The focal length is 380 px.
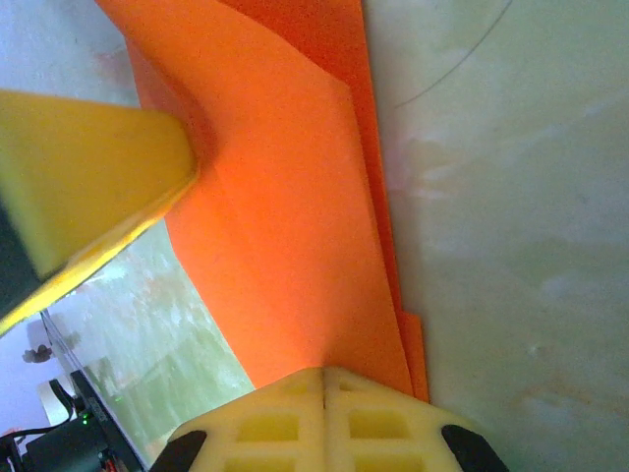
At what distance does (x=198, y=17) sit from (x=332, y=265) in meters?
0.063

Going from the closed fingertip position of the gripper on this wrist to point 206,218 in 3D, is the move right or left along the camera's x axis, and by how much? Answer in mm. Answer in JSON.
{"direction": "left", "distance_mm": 34}

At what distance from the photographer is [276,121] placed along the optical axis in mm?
77

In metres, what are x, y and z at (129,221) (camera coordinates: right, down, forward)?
(-0.040, -0.003, 0.081)

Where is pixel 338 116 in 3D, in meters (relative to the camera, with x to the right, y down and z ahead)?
(0.004, -0.021, 0.067)

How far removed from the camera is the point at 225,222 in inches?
4.08

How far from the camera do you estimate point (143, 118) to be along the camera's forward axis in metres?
0.081

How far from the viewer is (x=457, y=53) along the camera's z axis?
0.173 ft

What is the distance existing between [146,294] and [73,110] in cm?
12.7

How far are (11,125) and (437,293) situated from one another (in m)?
0.079

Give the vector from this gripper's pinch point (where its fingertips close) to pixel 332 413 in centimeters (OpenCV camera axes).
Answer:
(0.1, -0.5, -2.5)

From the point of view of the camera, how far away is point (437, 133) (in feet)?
0.190

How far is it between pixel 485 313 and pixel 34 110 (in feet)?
0.278

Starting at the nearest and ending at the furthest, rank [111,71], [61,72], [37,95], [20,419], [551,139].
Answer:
1. [551,139]
2. [37,95]
3. [111,71]
4. [61,72]
5. [20,419]

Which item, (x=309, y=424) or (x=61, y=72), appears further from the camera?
(x=61, y=72)

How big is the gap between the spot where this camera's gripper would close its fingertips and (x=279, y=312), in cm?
2.1

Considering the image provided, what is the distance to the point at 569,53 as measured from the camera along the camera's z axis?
0.144 ft

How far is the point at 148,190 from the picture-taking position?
0.081 metres

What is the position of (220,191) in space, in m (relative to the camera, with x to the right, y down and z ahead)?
(-0.025, -0.012, 0.100)

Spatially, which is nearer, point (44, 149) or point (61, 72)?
point (44, 149)

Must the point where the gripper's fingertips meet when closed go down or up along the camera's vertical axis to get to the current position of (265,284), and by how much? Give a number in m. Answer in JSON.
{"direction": "up", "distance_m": 0.024}

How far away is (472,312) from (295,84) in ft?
0.167

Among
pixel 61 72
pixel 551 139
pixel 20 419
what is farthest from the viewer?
pixel 20 419

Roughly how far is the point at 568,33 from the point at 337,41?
1.33 inches

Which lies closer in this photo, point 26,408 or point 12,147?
point 12,147

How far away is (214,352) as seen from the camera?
14.2 cm

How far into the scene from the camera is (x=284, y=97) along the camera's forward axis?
0.242ft
